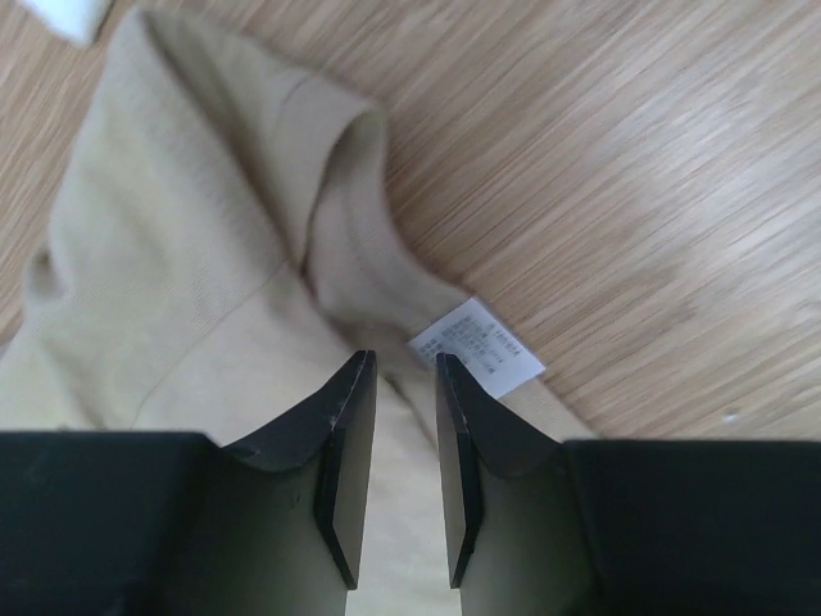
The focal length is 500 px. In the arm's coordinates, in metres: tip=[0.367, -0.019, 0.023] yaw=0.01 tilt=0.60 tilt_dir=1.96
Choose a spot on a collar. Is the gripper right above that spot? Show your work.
Collar: pixel (347, 191)
Going straight down, the gripper lands at: (408, 358)
Offset right in the picture ~ -0.017 m
Offset up in the picture ~ 0.050 m
Picture right, in the arm's axes = (cos(yaw), sin(yaw)) = (cos(0.01), sin(0.01)) = (1.000, 0.010)
Picture up, in the arm's axes = (-sin(yaw), cos(yaw)) = (-0.010, 1.000)
Move = offset right * picture right + offset up * picture up = -0.017 * (1.000, 0.010) + 0.050 * (-0.010, 1.000) = (-0.018, 0.050) m
Goal = tip + move = (0.367, -0.019) + (-0.018, 0.050) = (0.349, 0.031) m
Distance to move = sqrt((-0.018)**2 + 0.050**2) = 0.053 m
Lined up (within 0.02 m)? 0.053 >= 0.02, so no
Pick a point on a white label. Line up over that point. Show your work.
White label: pixel (476, 344)
Going straight down, the gripper lands at: (408, 358)
Offset right in the picture ~ 0.020 m
Offset up in the picture ~ 0.006 m
Picture right, in the arm's axes = (cos(yaw), sin(yaw)) = (cos(0.01), sin(0.01)) = (1.000, 0.010)
Picture up, in the arm's axes = (-sin(yaw), cos(yaw)) = (-0.010, 1.000)
Move = offset right * picture right + offset up * picture up = 0.020 * (1.000, 0.010) + 0.006 * (-0.010, 1.000) = (0.020, 0.006) m
Goal = tip + move = (0.367, -0.019) + (0.020, 0.006) = (0.387, -0.013) m
Distance to move = sqrt(0.020**2 + 0.006**2) = 0.021 m
Lined up before the move (within 0.02 m)? 0.021 >= 0.02, so no
